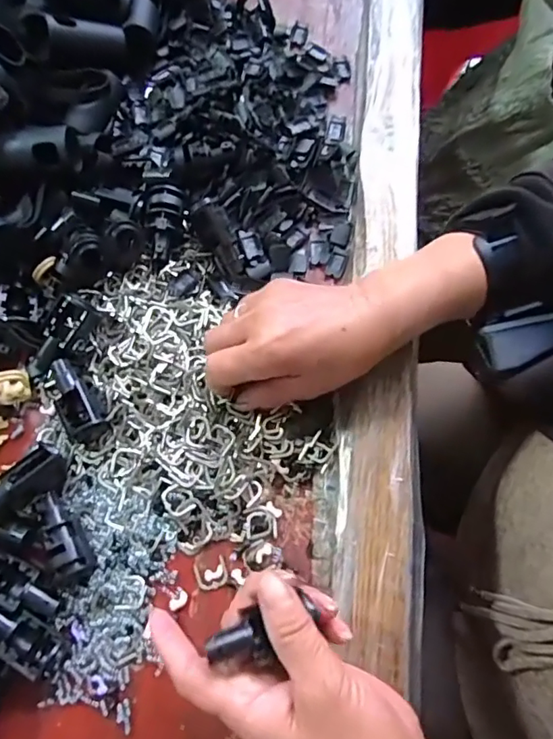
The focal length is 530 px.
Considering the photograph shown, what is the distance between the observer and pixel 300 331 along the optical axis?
11.22 inches

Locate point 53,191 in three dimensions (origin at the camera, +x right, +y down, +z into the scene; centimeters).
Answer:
(-15.8, -12.5, 36.5)

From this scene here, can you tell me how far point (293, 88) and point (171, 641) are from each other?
0.40 metres

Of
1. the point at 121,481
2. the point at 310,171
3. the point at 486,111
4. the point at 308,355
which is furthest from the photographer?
the point at 486,111

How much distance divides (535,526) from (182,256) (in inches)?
11.12

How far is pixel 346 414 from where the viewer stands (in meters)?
0.34

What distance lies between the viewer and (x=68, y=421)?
1.050 feet

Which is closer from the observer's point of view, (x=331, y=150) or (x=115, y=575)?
(x=115, y=575)

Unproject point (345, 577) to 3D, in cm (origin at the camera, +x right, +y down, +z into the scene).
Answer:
(3.8, 11.7, 29.7)

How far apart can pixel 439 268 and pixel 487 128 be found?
292 mm

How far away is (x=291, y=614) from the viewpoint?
230mm

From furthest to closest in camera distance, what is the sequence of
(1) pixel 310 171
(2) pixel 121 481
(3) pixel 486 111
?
(3) pixel 486 111
(1) pixel 310 171
(2) pixel 121 481

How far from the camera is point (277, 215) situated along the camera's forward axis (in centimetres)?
38.1

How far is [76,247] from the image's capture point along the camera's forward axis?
0.34 metres

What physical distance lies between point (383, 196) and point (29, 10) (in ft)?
0.96

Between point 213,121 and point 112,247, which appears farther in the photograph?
point 213,121

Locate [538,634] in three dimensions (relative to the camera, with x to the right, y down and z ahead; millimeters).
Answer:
(144, 147, 297)

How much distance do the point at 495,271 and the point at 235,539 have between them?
0.21 metres

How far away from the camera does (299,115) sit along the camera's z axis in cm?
40.9

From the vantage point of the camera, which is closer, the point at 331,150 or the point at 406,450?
the point at 406,450

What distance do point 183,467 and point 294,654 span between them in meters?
0.13

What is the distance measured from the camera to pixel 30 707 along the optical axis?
11.01 inches

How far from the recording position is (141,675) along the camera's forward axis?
288mm
